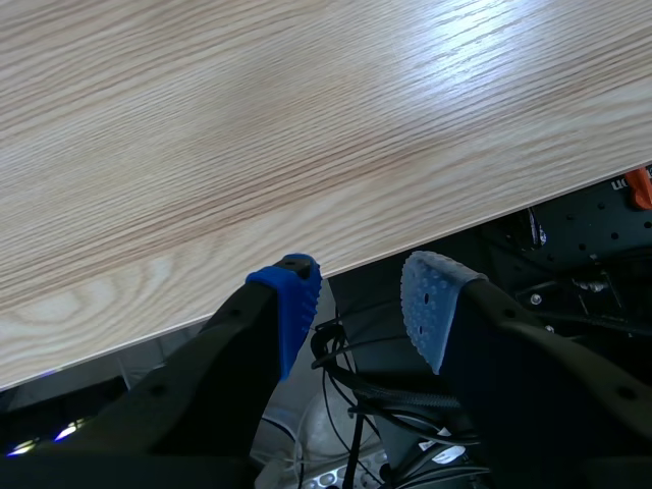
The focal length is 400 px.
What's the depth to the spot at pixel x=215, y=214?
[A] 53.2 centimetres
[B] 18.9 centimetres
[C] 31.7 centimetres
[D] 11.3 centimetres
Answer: [B]
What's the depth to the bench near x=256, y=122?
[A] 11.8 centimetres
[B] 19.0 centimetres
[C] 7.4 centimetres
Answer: [B]
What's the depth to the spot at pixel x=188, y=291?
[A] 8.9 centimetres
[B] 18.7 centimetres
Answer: [B]
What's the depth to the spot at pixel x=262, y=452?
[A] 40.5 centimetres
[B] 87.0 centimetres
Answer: [B]
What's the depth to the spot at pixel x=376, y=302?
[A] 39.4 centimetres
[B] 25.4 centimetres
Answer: [A]
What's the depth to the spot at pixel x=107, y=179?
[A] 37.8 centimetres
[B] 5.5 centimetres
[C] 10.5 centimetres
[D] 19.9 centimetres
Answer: [D]
